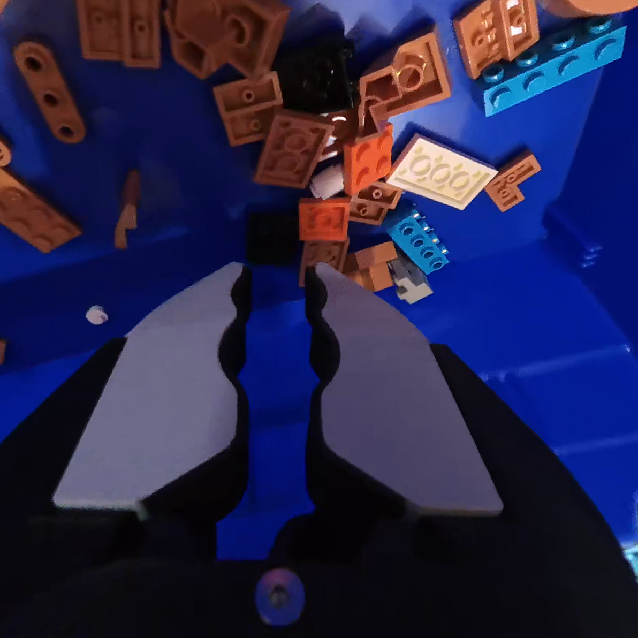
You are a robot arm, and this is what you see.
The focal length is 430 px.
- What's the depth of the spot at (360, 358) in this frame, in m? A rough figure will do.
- 0.09 m.
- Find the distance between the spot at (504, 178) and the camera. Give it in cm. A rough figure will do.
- 14 cm.
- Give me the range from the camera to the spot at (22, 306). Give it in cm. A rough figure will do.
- 15 cm.
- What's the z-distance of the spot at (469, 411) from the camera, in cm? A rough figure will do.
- 8 cm.
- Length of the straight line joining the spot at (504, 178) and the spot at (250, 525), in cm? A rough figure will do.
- 14 cm.
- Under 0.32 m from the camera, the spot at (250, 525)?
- Yes.
